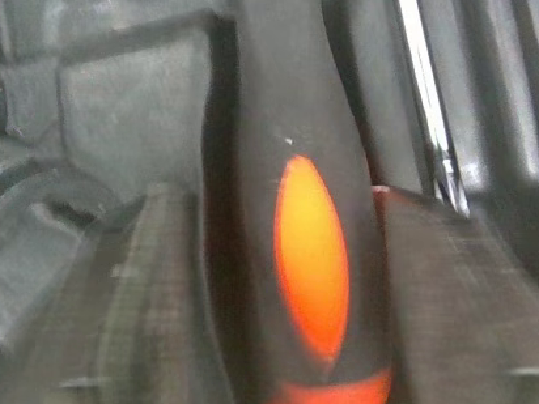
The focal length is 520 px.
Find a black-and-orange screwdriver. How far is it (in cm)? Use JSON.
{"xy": [313, 237], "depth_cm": 7.8}
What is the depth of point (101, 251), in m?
0.074
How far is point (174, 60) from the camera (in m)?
0.104
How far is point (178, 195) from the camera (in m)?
0.084
